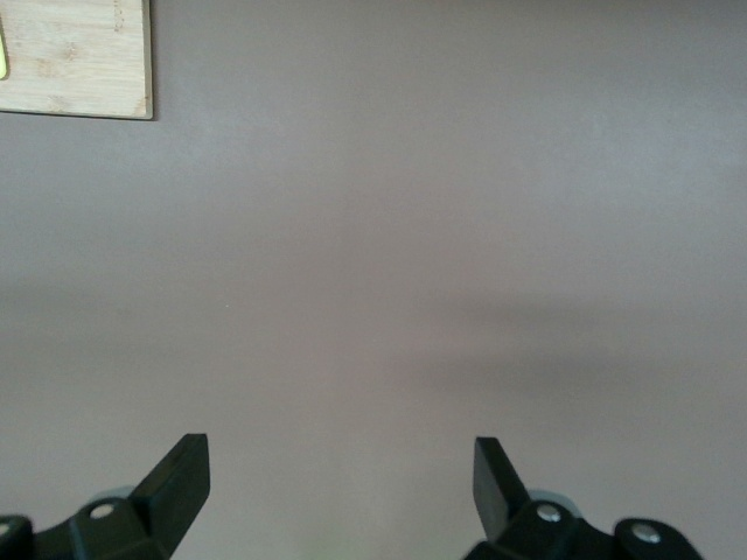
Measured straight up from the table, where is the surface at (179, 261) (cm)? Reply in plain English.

It's 0.0 cm up.

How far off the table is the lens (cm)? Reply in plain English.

It's 55.8 cm up.

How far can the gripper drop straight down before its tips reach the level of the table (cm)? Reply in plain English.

I'd estimate 40.8 cm.

